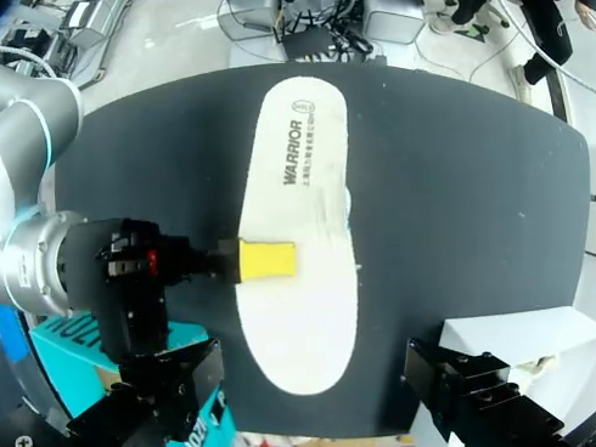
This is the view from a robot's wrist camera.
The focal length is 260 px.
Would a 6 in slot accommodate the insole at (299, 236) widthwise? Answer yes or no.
Yes
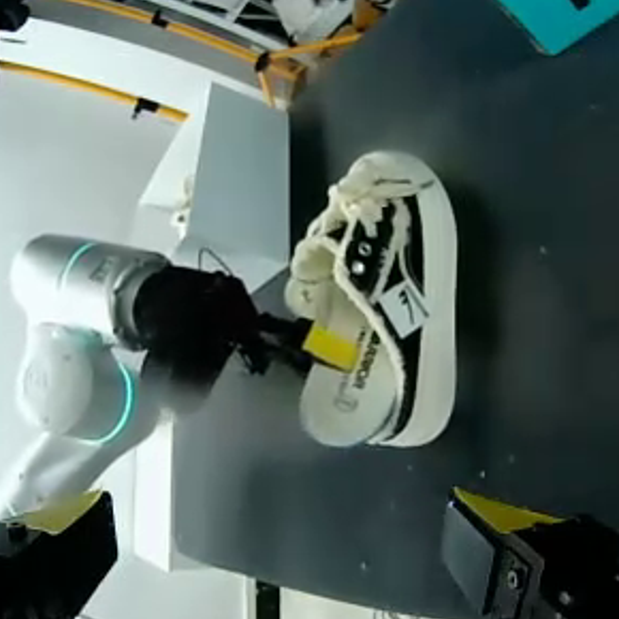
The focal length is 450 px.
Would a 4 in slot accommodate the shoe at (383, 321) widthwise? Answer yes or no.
No
